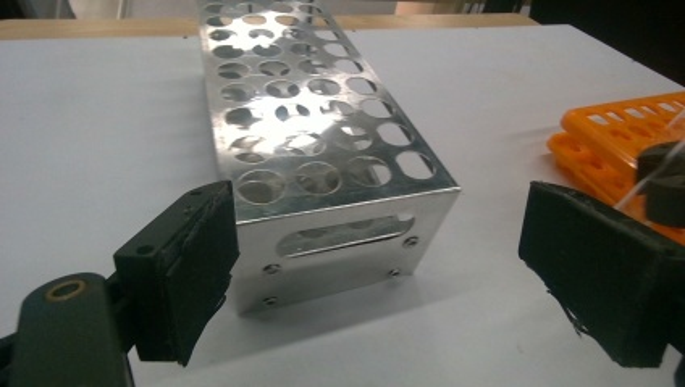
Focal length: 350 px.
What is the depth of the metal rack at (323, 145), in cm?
17.0
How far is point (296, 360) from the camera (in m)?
0.165
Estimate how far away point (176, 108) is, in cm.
28.8
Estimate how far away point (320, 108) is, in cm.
18.3
